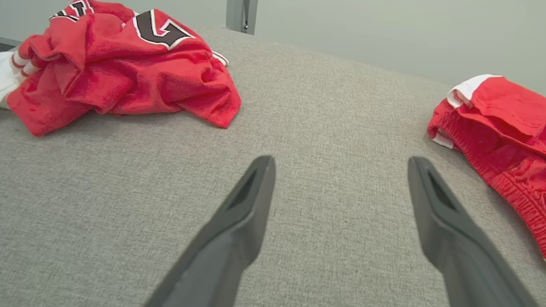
Q: Guess how far point (530, 120) is from the lens. Give it in millimetres. Format: JSON
A: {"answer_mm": 240}
Q: Depth check: which is nearer the camera, point (426, 181) or point (220, 9)? Format: JSON
A: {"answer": "point (426, 181)"}
Q: Tell me the distance between point (477, 200) and point (530, 120). Give it in millimetres. Format: JSON
A: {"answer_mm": 80}
Q: Roughly how far is point (220, 9) from point (358, 279) in the actual scene? Give it in millimetres. Format: JSON
A: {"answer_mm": 681}
Q: Can you see whether point (353, 45) or point (477, 200) is farther from the camera? Format: JSON
A: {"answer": "point (353, 45)"}
